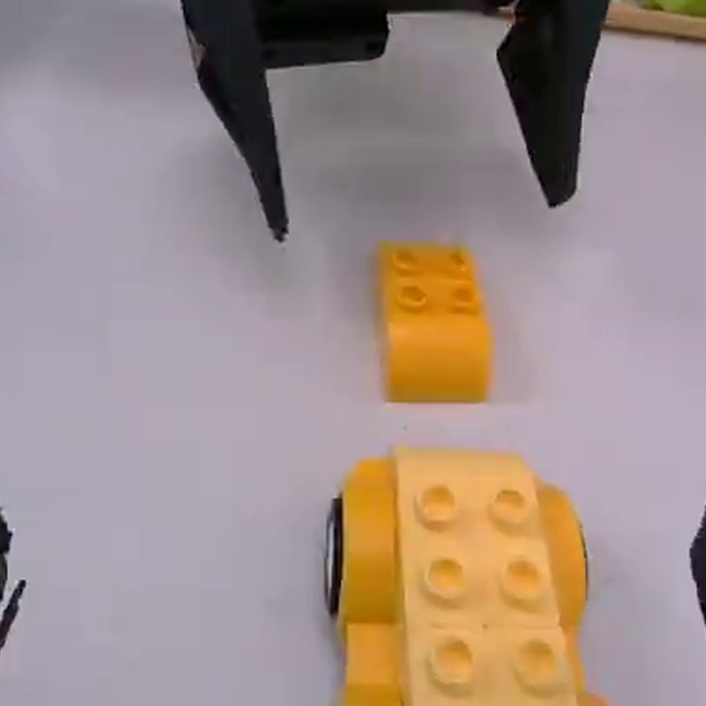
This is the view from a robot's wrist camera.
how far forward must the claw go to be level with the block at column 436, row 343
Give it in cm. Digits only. 11.9
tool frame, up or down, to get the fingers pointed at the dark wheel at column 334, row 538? down
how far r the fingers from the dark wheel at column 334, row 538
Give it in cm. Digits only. 8.3
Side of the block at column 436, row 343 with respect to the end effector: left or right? right
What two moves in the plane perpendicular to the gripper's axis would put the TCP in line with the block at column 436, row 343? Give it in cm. 2.5 to the right, then 4.4 down
